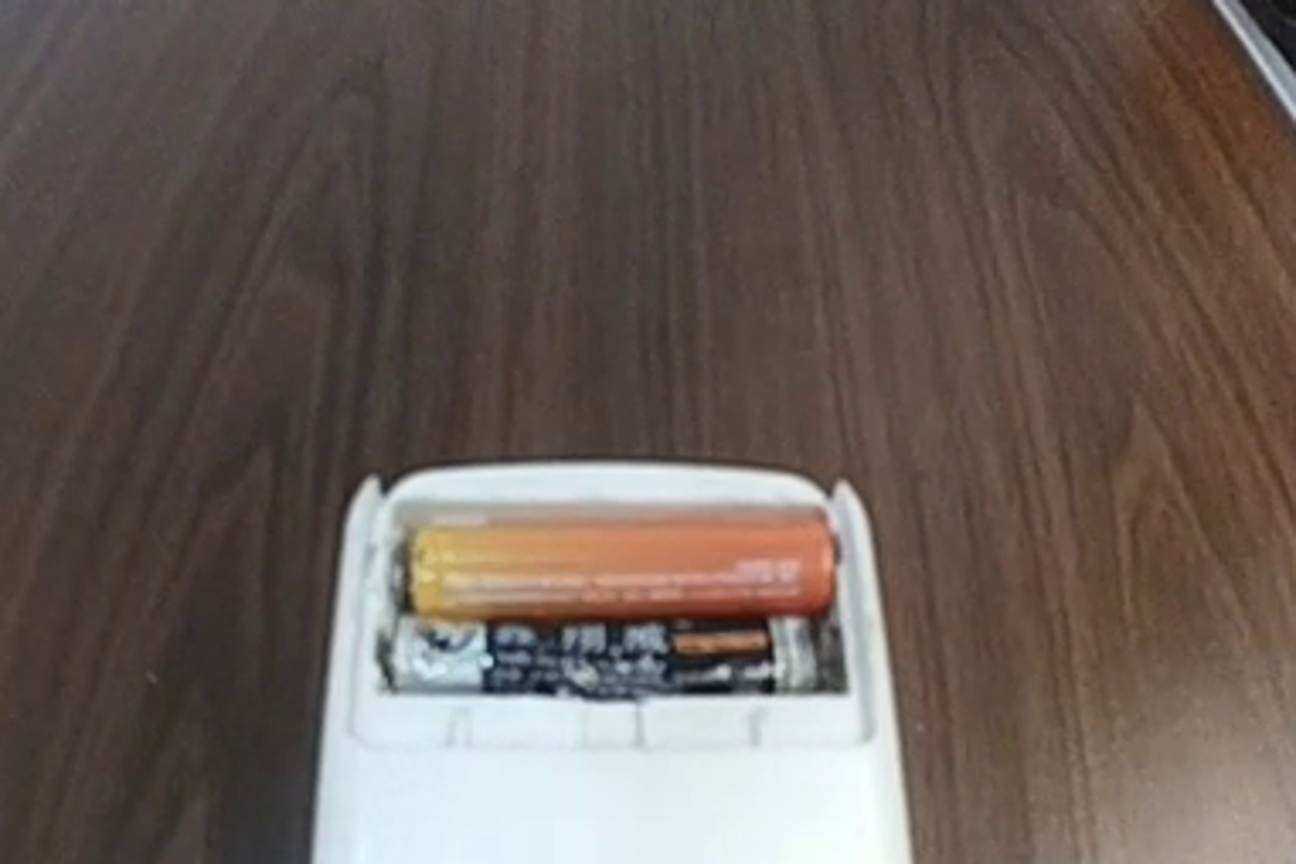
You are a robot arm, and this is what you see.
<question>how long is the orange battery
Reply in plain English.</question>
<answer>About 4.3 centimeters.</answer>
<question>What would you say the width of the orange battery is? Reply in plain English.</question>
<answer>About 1.0 centimeters.</answer>
